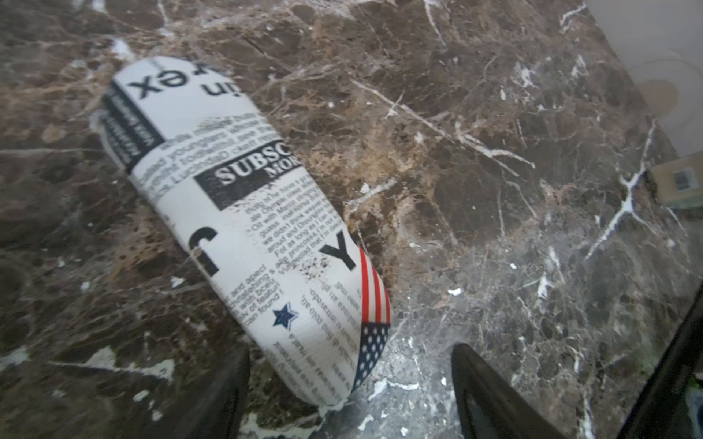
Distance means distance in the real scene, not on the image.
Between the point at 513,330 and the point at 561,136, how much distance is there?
0.624 ft

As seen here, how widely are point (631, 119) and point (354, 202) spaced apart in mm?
381

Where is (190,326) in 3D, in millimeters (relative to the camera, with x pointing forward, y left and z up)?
(112, 72, -46)

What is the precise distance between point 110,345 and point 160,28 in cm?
15.6

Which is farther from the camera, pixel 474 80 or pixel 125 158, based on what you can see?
pixel 474 80

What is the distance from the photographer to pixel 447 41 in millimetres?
220

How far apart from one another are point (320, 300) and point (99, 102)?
14.2cm

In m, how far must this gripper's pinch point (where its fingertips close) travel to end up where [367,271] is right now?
0.034

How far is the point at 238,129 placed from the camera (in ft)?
0.357

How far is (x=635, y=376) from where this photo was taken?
19.5 cm

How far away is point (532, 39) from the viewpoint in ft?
0.877

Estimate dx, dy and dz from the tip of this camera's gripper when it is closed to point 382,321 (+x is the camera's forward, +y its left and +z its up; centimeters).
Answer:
(2.0, -1.6, 0.6)

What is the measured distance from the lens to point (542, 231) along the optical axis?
0.200 m

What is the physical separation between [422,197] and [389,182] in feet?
0.086

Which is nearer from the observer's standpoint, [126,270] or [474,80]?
[126,270]

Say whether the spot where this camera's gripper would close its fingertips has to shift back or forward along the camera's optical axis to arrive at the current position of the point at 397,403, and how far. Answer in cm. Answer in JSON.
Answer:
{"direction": "forward", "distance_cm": 3.7}

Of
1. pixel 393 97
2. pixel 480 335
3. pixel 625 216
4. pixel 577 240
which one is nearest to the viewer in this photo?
pixel 480 335

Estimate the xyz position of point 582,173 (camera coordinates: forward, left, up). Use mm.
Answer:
(238, -226, 41)

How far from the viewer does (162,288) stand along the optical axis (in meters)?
0.112

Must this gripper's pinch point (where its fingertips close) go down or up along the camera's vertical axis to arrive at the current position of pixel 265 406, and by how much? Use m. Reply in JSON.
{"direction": "down", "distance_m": 0.031}

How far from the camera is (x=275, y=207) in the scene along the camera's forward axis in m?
0.104

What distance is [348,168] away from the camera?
15.7 cm

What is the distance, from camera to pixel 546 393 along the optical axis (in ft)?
0.540

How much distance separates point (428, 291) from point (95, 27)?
23.1 centimetres

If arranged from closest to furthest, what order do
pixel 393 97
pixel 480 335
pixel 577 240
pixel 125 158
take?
pixel 125 158, pixel 480 335, pixel 393 97, pixel 577 240

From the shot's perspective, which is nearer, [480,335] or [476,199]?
[480,335]

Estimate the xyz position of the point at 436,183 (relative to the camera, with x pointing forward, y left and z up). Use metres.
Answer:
(0.177, -0.063, 0.024)
